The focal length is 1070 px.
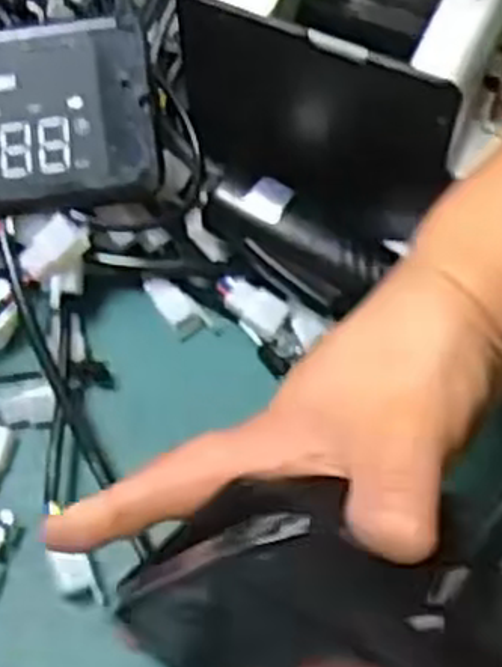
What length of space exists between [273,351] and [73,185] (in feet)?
0.410

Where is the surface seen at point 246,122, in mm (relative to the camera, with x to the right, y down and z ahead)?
(-2, -103, 511)

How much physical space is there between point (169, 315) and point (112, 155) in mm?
83

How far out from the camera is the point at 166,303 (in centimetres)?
51.6

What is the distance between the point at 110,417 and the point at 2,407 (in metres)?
0.051

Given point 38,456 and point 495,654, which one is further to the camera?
point 38,456

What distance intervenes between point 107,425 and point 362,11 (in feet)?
0.741

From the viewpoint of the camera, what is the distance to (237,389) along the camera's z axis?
0.515 m

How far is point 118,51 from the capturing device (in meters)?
0.476

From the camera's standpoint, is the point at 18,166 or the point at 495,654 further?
the point at 18,166

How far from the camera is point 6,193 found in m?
0.484

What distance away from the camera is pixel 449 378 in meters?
0.324

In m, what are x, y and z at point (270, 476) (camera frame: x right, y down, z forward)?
(0.006, 0.044, 0.336)

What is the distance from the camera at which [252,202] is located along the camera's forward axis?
0.499m

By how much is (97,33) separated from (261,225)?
11.7 centimetres

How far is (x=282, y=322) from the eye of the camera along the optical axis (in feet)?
1.695

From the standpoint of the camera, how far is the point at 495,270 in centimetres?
34.3

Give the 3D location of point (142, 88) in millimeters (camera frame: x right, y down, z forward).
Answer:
(-49, -112, 478)

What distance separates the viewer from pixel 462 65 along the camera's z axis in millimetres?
439

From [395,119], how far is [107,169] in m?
0.155
